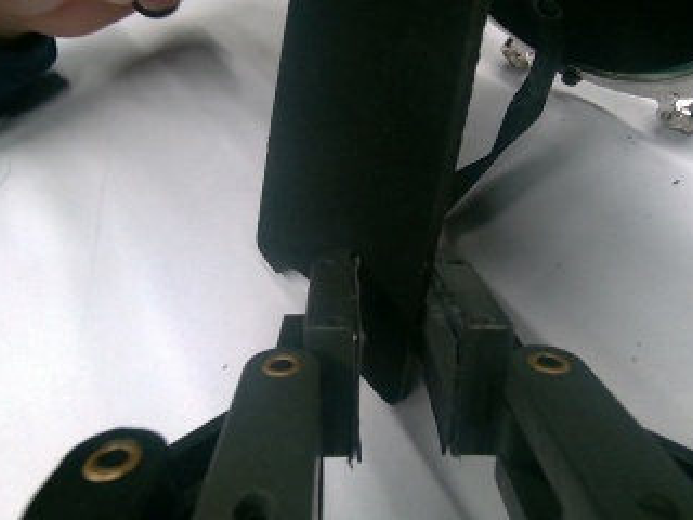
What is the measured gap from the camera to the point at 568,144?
14.4cm

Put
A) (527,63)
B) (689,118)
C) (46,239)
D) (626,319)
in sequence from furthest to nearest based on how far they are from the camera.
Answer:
(46,239), (527,63), (689,118), (626,319)

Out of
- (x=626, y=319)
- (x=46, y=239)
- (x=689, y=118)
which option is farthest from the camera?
(x=46, y=239)

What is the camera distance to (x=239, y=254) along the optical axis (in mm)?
154

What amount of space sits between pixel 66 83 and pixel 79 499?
268 millimetres

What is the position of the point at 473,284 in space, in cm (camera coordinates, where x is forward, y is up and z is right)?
(7.8, -0.4, 2.1)

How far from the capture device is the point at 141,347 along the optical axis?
0.145 m

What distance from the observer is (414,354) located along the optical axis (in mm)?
91

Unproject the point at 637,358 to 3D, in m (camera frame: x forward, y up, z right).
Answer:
(0.107, -0.023, 0.067)

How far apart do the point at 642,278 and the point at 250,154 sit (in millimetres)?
135

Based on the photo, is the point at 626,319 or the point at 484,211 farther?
the point at 484,211

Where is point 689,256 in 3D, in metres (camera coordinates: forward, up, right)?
(0.116, 0.001, 0.086)

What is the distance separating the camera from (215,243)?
0.160 metres

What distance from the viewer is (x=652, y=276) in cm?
11.6

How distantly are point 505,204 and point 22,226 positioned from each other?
190mm

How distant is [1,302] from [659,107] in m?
0.233

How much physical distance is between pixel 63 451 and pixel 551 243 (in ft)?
0.486

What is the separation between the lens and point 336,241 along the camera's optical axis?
10.2 cm

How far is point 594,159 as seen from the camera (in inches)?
5.46

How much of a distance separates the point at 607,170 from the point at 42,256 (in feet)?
0.656

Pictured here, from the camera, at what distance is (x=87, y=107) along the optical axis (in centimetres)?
23.2

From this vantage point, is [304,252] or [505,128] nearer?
[304,252]

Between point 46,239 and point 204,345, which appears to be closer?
point 204,345
